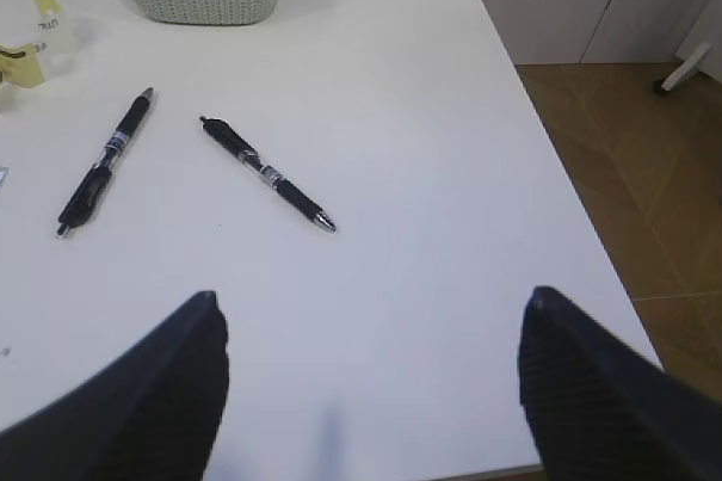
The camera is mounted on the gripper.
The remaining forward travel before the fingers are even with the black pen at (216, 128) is 33 centimetres.
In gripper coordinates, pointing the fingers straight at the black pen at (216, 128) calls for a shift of 11 centimetres to the left and 8 centimetres down.
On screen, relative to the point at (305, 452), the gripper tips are higher.
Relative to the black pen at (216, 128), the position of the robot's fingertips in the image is lower.
